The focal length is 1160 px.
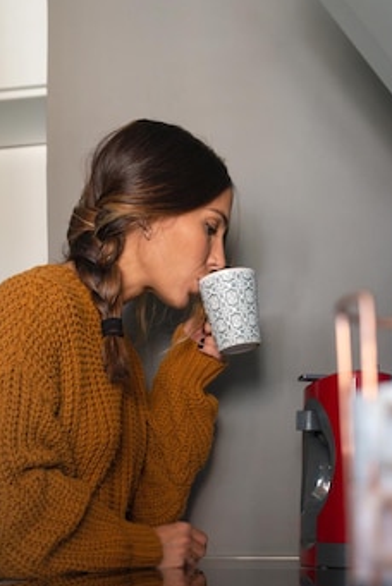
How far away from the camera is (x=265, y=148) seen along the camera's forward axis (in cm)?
173

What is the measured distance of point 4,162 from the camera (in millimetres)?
2668

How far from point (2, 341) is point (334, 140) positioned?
0.61m

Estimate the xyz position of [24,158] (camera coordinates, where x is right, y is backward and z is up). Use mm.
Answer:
(-388, -2653, 303)

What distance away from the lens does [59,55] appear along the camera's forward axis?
185cm

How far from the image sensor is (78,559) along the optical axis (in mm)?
1327

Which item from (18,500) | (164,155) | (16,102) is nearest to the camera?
(18,500)

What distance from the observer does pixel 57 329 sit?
1410 millimetres

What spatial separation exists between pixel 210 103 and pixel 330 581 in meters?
0.83

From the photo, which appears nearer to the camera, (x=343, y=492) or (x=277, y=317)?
(x=343, y=492)

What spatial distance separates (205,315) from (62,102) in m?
0.44

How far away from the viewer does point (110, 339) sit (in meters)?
1.49

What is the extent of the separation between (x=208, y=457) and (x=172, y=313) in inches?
9.4

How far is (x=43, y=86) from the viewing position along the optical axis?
233 centimetres

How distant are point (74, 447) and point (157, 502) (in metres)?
0.22

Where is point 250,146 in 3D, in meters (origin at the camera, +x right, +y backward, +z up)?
(0.08, -1.74, 0.22)

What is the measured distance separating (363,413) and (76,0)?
1690mm

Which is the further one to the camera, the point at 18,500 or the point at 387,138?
the point at 387,138

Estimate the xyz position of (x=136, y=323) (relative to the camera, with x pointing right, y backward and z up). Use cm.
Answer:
(-9, -178, -5)

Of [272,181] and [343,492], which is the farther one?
[272,181]

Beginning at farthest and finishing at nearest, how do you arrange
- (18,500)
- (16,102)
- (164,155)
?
(16,102), (164,155), (18,500)

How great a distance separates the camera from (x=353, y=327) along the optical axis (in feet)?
5.46

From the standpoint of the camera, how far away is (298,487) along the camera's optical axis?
166cm
